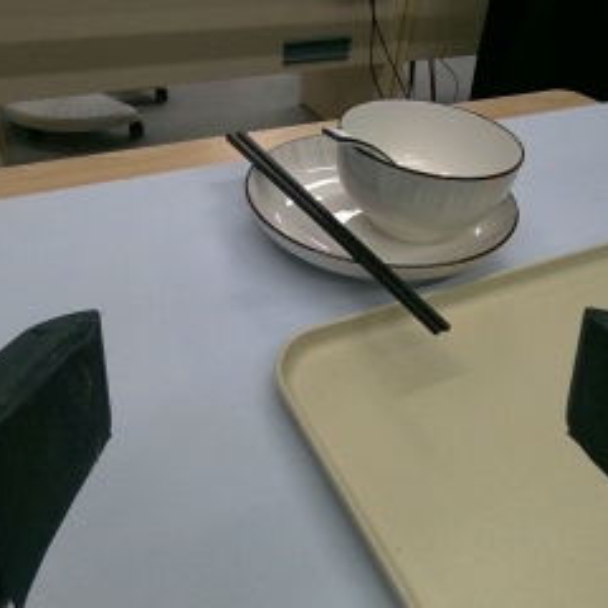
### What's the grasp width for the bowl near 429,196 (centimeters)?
~10.1 cm

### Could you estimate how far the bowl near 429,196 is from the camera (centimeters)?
~30.7 cm

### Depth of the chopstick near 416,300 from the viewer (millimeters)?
~270 mm

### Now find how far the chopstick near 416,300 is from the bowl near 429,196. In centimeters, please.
~7.1 cm

